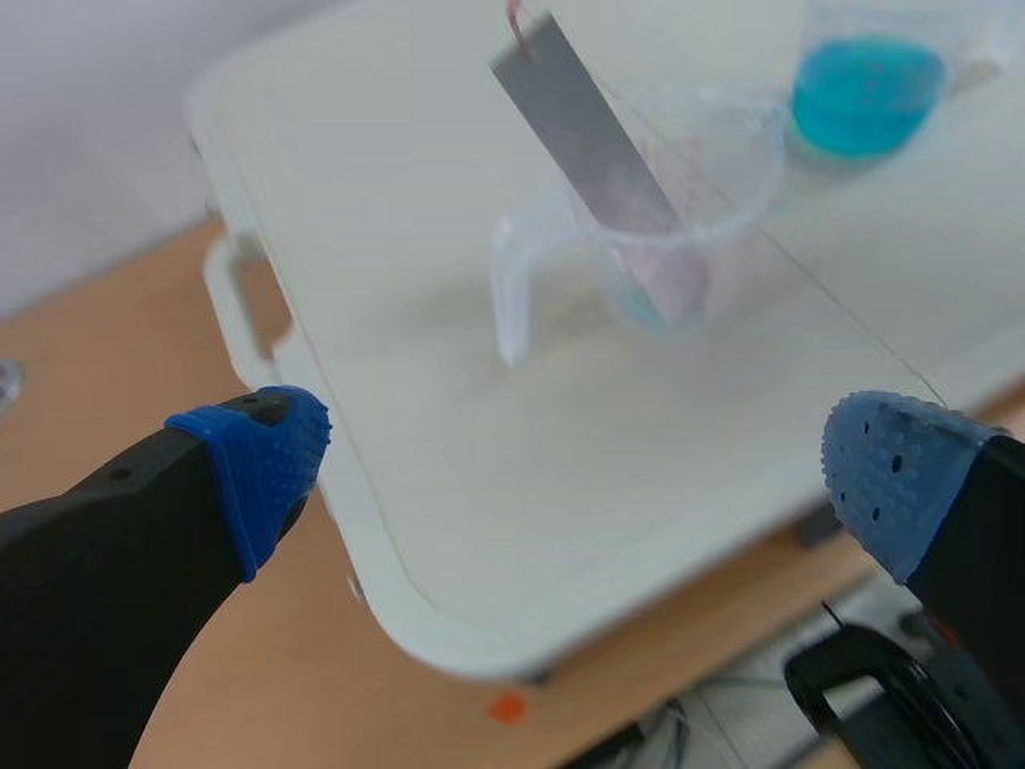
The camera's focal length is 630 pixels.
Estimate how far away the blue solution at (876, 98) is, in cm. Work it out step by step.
Actual size ≈ 7.4 cm
Opposite edges: (796, 82), (931, 109)
Size in pixels = sqrt((931 - 796)^2 + (109 - 82)^2) = 138 px
Depth = focal length * actual size / size in pixels = 630 * 7.4 / 138 = 33.8 cm
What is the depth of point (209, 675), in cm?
51.3
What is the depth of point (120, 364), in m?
0.703
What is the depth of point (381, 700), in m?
0.476
